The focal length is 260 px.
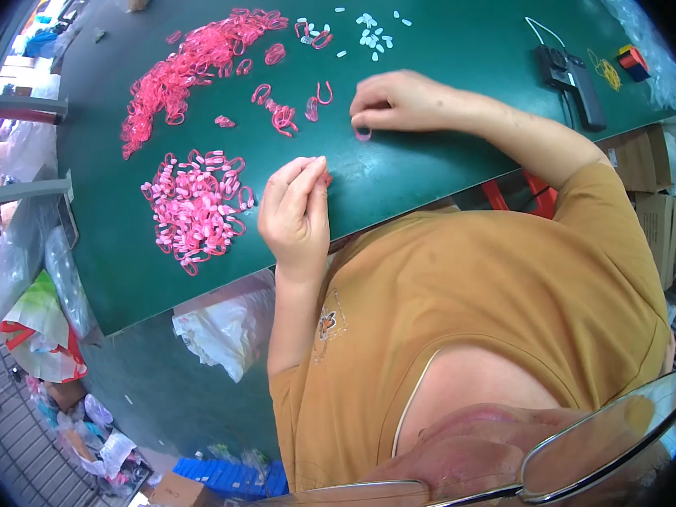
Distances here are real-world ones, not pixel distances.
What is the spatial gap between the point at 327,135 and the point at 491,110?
21.9cm

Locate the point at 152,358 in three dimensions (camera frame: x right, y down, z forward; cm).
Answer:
(-154.8, 88.2, 163.2)

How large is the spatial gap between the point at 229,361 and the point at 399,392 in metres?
0.740

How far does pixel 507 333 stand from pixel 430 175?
0.243 meters

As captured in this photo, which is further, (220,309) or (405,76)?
(220,309)

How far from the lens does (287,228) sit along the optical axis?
0.244 m

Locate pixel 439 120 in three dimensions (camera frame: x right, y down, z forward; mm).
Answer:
(107, -139, 232)

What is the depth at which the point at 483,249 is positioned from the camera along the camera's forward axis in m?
0.216

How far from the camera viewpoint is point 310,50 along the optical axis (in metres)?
0.310

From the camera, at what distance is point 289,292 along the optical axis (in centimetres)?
31.0

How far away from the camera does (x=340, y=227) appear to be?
1.207 feet

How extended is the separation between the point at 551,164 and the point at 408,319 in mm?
253

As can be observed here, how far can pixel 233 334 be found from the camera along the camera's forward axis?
80.2 cm

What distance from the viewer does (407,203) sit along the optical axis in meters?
0.341

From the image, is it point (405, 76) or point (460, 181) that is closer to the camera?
point (405, 76)

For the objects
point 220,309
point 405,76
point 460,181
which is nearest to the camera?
point 405,76

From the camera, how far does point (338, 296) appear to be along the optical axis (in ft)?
0.991

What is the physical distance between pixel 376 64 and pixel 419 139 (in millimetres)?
132

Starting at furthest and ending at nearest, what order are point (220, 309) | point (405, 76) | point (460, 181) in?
1. point (220, 309)
2. point (460, 181)
3. point (405, 76)

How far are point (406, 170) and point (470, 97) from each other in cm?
13.7

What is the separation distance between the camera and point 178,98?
331 mm

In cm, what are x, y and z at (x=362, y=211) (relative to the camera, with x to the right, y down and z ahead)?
(3.4, -5.7, 35.2)
